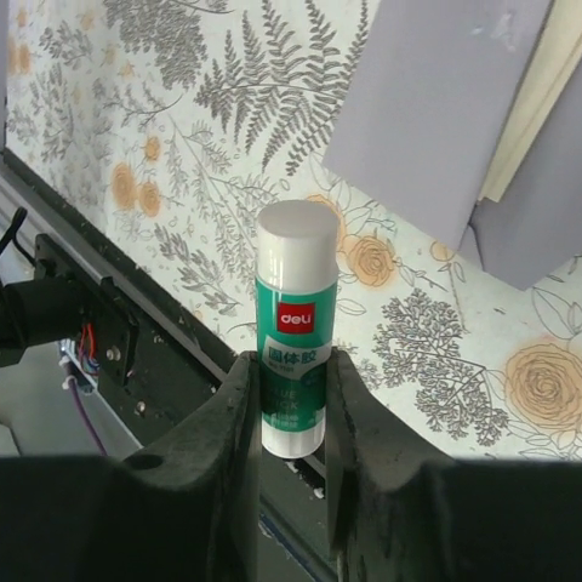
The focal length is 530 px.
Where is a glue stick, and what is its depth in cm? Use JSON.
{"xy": [297, 223], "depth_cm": 11.2}
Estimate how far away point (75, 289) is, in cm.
50.4
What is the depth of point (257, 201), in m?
0.33
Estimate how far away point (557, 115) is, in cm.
20.6
